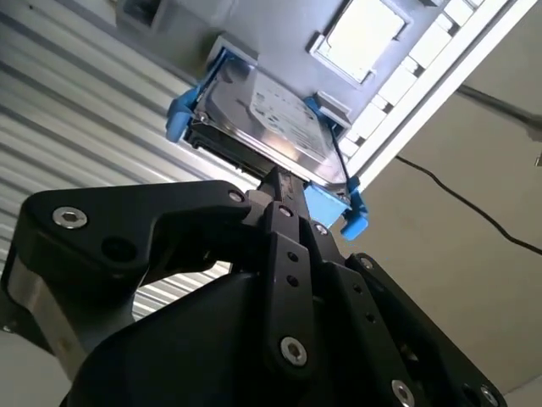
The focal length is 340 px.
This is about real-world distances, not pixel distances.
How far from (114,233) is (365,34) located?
26.3cm

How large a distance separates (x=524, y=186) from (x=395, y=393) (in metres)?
1.558

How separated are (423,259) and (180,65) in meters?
1.484

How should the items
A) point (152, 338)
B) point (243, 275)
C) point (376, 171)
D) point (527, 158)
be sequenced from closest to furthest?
point (152, 338) → point (243, 275) → point (376, 171) → point (527, 158)

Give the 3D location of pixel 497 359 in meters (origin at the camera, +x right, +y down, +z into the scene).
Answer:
(1.349, 0.934, 1.963)

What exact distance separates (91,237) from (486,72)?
127.2 centimetres

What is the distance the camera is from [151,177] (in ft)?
1.170

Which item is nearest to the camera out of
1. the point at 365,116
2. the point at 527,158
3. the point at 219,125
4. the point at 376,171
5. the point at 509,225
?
the point at 219,125

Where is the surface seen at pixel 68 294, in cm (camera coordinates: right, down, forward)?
(-4.2, 1.9, 6.9)

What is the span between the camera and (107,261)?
2.66 inches

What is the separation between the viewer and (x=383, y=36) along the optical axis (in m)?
0.266

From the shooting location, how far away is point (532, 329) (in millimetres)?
1812

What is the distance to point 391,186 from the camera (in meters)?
1.277

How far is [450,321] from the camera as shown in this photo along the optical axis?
176.4 cm

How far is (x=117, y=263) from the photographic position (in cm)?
6.9

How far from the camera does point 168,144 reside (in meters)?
0.337

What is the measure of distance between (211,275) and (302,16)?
31.4 cm

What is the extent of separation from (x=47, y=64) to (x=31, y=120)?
0.060m

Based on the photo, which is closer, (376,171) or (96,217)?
(96,217)

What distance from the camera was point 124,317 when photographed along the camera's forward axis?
0.071 meters

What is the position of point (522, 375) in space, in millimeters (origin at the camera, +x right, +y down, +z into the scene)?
(1566, 1070, 2054)

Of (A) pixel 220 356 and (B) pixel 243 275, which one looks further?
(B) pixel 243 275
